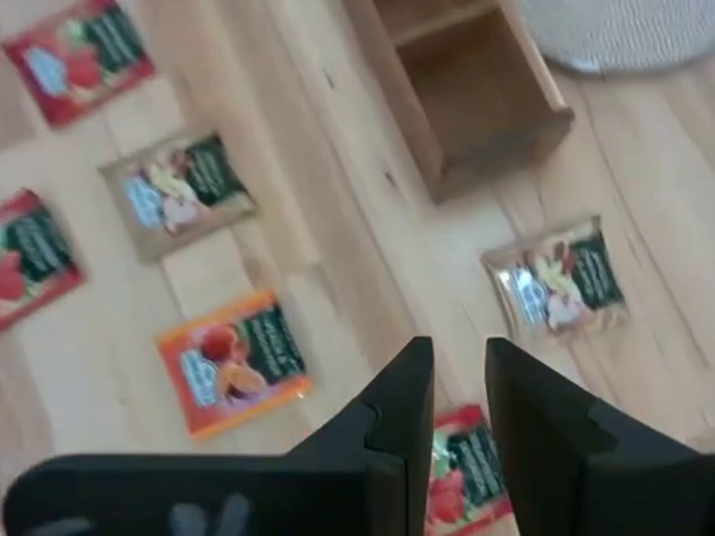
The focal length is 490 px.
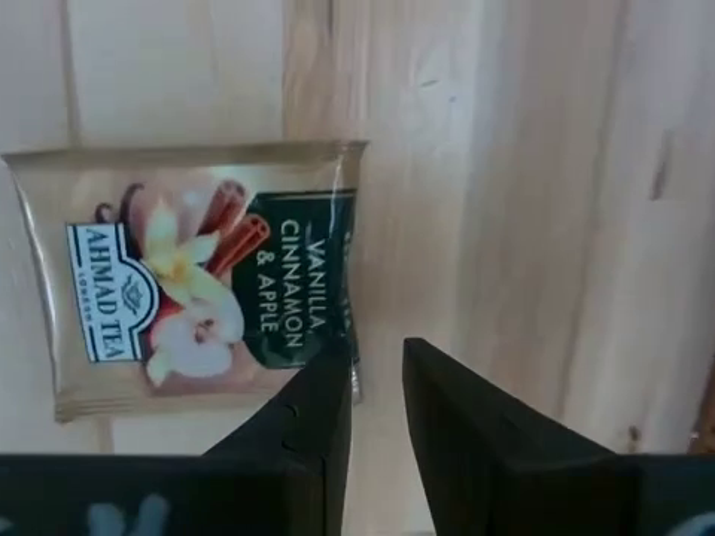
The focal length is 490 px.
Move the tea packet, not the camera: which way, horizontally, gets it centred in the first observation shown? left
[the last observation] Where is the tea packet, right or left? left
